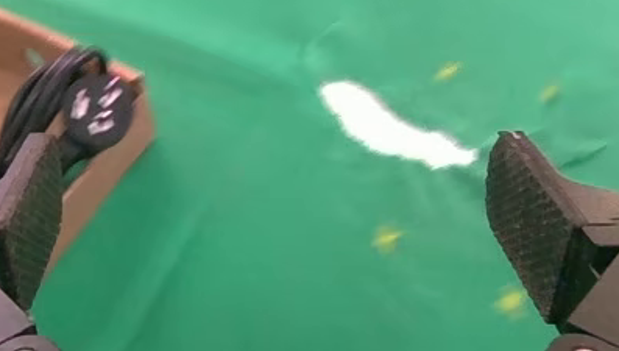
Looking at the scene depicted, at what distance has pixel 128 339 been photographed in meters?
0.34

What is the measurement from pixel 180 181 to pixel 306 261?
8.6cm

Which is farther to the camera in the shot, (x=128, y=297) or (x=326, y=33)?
(x=326, y=33)

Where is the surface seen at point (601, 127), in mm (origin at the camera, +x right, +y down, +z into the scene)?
(173, -30, 425)

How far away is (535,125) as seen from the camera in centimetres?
42.3

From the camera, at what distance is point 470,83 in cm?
43.7

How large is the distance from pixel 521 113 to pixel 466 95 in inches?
1.32

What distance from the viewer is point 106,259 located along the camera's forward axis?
1.183 ft

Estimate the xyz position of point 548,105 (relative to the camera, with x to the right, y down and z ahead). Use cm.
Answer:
(14.5, -4.4, 43.1)

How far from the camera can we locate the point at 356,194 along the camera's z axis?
1.284 feet

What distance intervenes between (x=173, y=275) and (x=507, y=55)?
10.07 inches

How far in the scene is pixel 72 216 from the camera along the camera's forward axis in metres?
0.36

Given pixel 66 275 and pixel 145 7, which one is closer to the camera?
pixel 66 275

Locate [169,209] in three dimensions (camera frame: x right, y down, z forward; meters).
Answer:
(-0.079, 0.019, 0.379)

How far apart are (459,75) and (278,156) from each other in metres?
0.13

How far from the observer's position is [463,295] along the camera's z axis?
36.4cm

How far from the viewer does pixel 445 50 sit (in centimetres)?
45.1

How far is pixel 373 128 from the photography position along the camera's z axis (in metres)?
0.41

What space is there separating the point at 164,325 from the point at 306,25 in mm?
222

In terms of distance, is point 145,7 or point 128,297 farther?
point 145,7

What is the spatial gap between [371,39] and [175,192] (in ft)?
0.56
